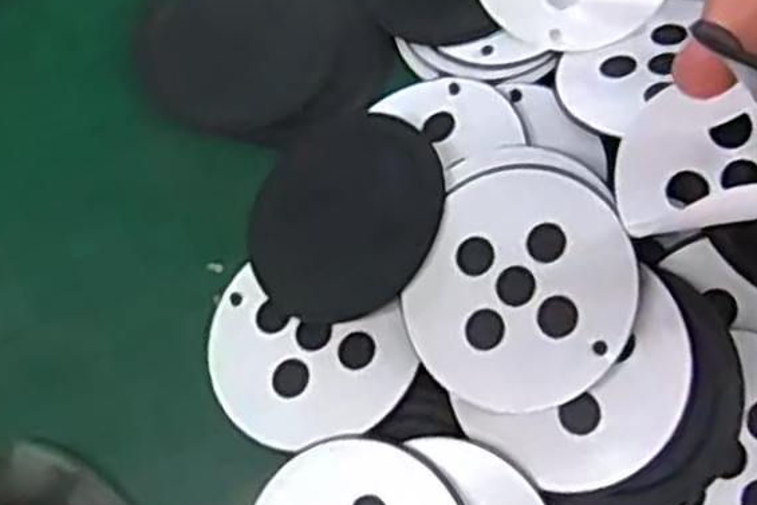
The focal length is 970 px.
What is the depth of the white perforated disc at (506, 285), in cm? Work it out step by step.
Edge pixels: (520, 164), (520, 414)
Actual span ≈ 6.5 cm
Span in the image = 414 - 164 = 250 px
Depth = focal length * actual span / span in the image = 970 * 6.5 / 250 = 25.2 cm
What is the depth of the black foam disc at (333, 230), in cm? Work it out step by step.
Edge pixels: (347, 115), (347, 322)
Actual span ≈ 6.0 cm
Span in the image = 322 - 115 = 207 px
Depth = focal length * actual span / span in the image = 970 * 6.0 / 207 = 28.1 cm
